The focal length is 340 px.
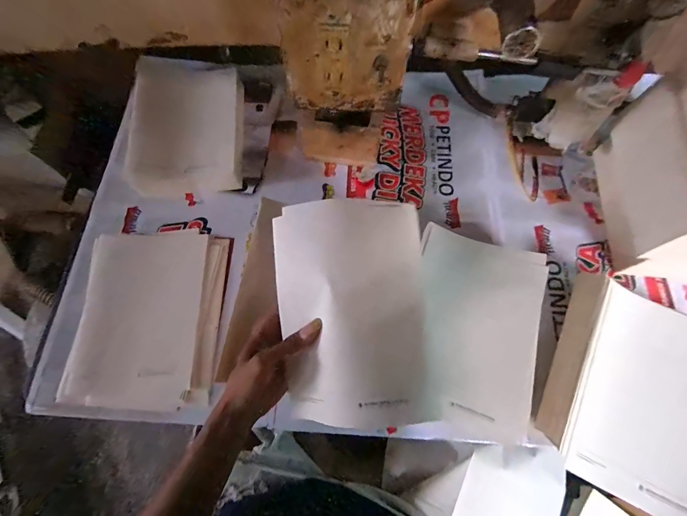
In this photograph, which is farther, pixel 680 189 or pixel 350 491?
pixel 350 491

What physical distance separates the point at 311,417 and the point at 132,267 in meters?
0.365

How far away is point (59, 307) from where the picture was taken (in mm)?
493

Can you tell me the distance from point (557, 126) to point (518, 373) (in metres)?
0.371

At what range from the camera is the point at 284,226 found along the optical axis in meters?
0.371

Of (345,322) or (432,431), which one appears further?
(432,431)

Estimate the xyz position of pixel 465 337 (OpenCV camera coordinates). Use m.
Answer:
(0.148, 0.097, 0.411)

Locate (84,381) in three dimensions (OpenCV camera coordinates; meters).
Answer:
(-0.349, 0.166, 0.453)

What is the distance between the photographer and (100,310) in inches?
18.95

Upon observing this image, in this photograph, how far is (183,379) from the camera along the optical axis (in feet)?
1.489

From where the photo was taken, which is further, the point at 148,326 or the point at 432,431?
the point at 148,326

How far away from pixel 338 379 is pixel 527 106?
515mm

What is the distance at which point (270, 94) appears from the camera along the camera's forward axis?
0.612 metres

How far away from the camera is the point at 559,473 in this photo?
53.9 cm

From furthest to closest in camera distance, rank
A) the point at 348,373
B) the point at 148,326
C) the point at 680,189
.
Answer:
the point at 148,326, the point at 680,189, the point at 348,373

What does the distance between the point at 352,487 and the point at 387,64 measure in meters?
0.577

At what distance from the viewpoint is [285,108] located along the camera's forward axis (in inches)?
23.00

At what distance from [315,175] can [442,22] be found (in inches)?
10.93

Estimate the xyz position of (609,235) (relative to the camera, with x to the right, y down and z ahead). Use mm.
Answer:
(402, -34, 509)

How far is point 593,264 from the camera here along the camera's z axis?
1.651 feet

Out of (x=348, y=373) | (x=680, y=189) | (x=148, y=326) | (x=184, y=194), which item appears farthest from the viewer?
(x=184, y=194)

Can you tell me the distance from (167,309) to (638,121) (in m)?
0.704

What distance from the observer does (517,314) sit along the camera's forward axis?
0.411 metres
